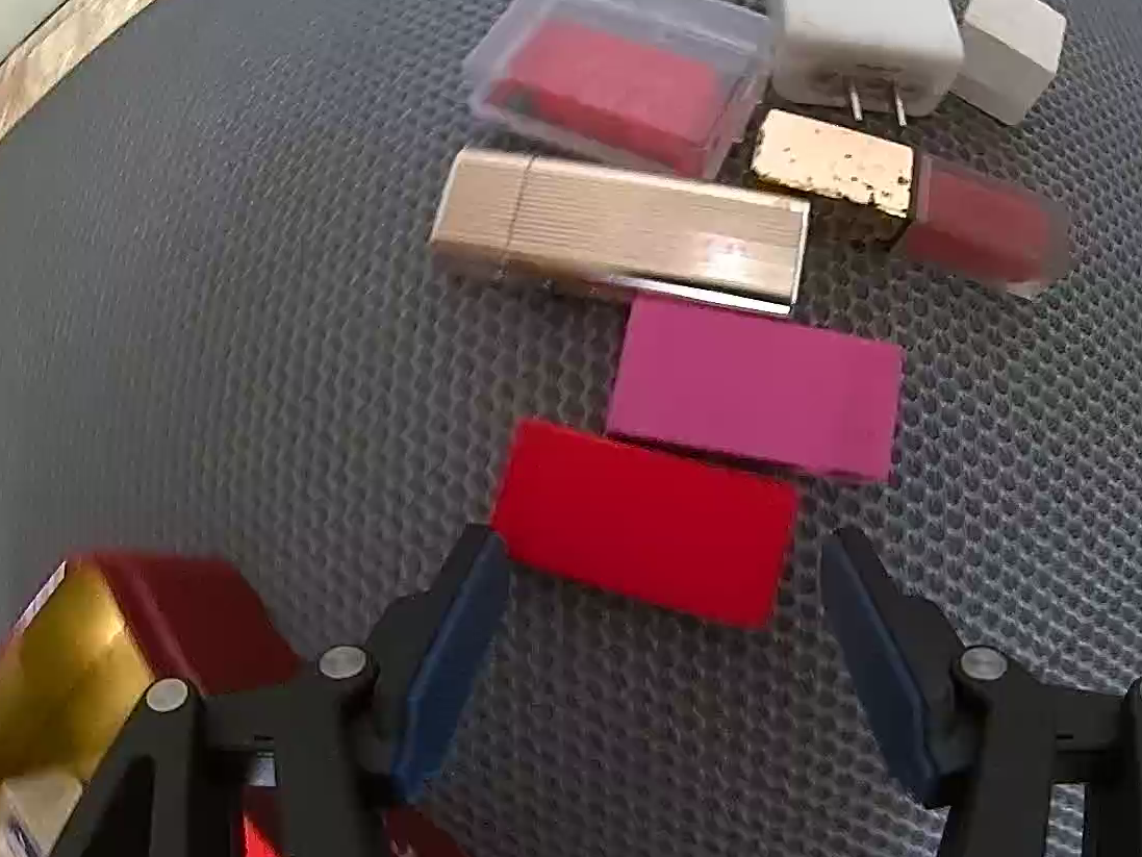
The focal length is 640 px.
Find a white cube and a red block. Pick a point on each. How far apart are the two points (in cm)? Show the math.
White cube: at (1012, 32), depth ≈ 15.0 cm
Red block: at (648, 526), depth ≈ 12.9 cm
Gap across the image ≈ 17.0 cm
Depth gap = 15.0 - 12.9 = 2.1 cm
Straight-line distance = √(gap across the image² + depth gap²) = √(17.0² + 2.1²) = 17.1 cm
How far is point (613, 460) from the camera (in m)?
0.134
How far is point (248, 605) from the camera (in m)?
0.134
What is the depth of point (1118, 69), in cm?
18.7
